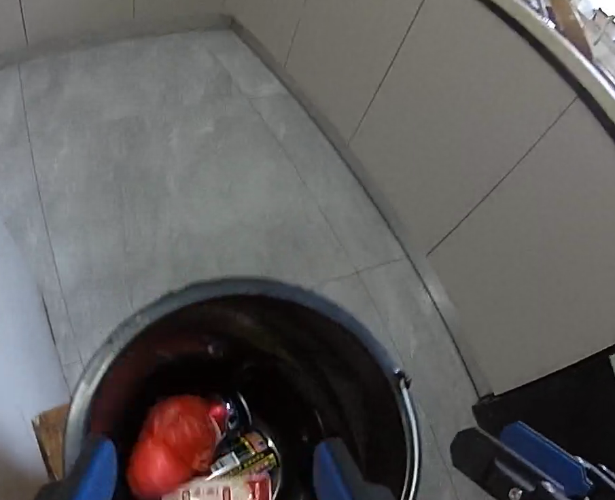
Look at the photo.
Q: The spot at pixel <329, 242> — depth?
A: Along the camera's viewing axis, the spot at pixel <329, 242> is 48.7in out.
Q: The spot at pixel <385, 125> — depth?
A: Along the camera's viewing axis, the spot at pixel <385, 125> is 47.2in out.
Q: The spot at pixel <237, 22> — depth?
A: Along the camera's viewing axis, the spot at pixel <237, 22> is 64.7in out.
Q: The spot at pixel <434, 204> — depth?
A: Along the camera's viewing axis, the spot at pixel <434, 204> is 44.8in out.
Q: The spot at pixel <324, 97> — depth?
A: Along the camera's viewing axis, the spot at pixel <324, 97> is 54.8in out.
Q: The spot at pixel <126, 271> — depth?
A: Along the camera's viewing axis, the spot at pixel <126, 271> is 38.5in out.
